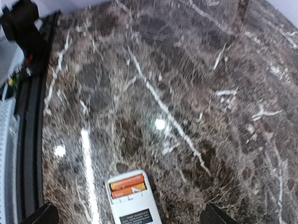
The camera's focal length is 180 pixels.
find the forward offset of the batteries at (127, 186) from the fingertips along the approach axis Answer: 0.097 m.
